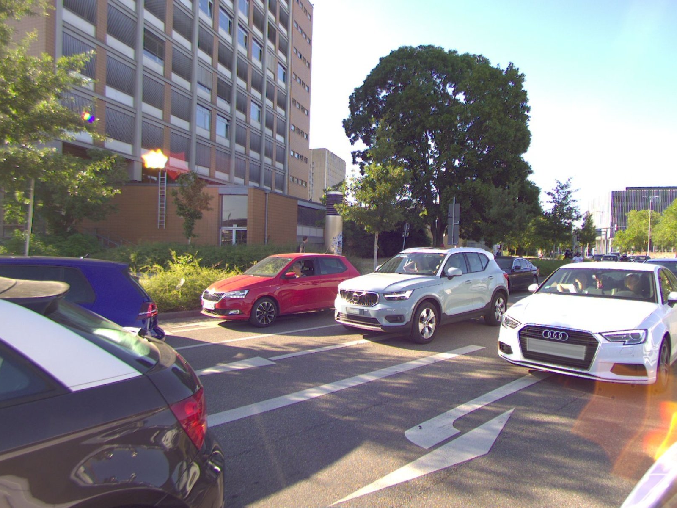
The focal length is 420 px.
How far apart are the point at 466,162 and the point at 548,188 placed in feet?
22.1

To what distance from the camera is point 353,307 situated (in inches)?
290

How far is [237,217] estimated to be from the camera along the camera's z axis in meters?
30.3

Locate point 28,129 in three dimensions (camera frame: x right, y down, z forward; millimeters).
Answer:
(-5955, -2300, 8005)

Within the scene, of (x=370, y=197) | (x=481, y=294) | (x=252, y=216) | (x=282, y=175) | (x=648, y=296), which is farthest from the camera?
(x=282, y=175)

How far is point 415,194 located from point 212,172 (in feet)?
69.2

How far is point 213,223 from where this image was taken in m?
27.7

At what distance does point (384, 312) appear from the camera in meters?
6.87

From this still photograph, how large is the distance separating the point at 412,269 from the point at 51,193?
23250mm

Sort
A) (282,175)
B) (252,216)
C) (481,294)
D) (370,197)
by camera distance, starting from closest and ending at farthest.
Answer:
(481,294) → (370,197) → (252,216) → (282,175)

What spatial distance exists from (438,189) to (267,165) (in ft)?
80.6

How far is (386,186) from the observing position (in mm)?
14586

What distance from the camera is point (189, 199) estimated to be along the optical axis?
21524 millimetres

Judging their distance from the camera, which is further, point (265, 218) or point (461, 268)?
point (265, 218)

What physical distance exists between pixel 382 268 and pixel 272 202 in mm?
21942

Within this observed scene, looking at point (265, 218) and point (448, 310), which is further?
point (265, 218)

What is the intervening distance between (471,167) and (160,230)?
929 inches

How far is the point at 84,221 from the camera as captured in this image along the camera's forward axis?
1176 inches

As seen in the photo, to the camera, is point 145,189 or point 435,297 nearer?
point 435,297

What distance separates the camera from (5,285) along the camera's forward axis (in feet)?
4.94

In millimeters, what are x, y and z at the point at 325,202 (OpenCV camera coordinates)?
(-810, -3140, 26504)

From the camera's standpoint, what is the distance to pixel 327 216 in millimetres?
22579

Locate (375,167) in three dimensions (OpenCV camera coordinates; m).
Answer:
(1.33, -2.95, 14.97)
